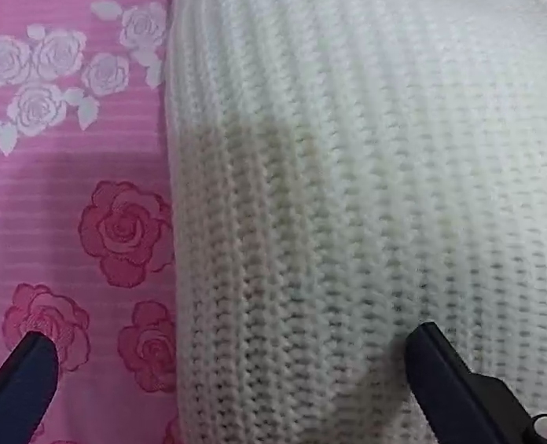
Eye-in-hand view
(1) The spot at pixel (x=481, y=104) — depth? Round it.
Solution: Depth: 5 in.
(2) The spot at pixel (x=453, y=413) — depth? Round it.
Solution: Depth: 4 in.
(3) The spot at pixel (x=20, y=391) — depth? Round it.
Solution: Depth: 3 in.
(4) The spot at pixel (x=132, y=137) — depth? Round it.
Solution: Depth: 7 in.
